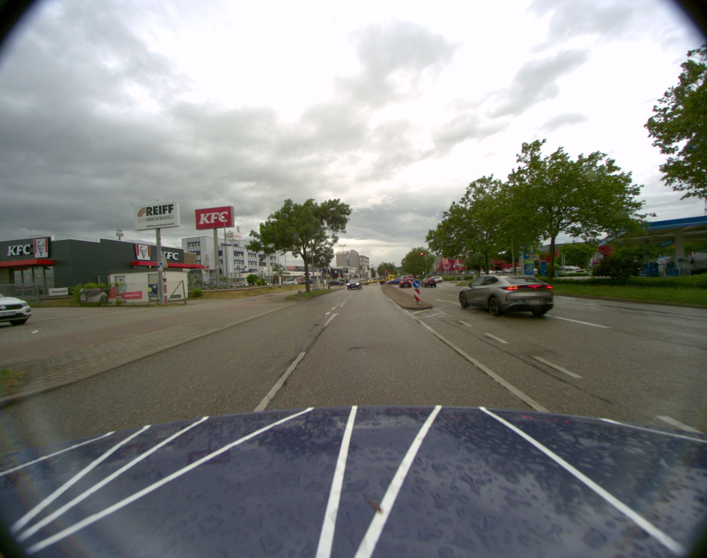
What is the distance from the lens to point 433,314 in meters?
11.2

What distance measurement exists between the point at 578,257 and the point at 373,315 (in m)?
74.8

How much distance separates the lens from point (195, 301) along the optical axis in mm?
19829

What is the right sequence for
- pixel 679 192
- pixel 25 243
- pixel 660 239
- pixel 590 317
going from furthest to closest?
1. pixel 660 239
2. pixel 25 243
3. pixel 679 192
4. pixel 590 317

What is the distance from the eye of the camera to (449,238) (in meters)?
33.6

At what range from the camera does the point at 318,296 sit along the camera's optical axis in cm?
2360

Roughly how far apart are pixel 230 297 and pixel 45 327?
13.3 metres

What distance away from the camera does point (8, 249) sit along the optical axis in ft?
80.0

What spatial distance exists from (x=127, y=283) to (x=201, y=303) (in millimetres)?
8177

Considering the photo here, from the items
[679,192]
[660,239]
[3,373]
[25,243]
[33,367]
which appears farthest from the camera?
[660,239]

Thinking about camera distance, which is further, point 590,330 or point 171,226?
point 171,226

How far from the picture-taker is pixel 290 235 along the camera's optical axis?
19.0 m

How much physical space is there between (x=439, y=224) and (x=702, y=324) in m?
25.5

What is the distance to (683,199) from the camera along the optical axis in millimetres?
12379

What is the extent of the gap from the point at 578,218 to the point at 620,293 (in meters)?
7.53

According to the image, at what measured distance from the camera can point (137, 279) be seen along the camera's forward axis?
19.9m

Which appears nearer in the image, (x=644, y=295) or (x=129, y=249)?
(x=644, y=295)

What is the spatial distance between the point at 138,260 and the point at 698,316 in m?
42.7

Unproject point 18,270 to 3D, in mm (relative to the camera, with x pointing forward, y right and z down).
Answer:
(24873, -33744, -1090)

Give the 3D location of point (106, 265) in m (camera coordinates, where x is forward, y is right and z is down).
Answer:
(25.66, -25.68, -1.64)

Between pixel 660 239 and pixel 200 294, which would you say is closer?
pixel 200 294

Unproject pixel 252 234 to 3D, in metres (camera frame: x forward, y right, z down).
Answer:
(20.84, -8.62, -3.95)

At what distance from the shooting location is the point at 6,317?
8667 mm
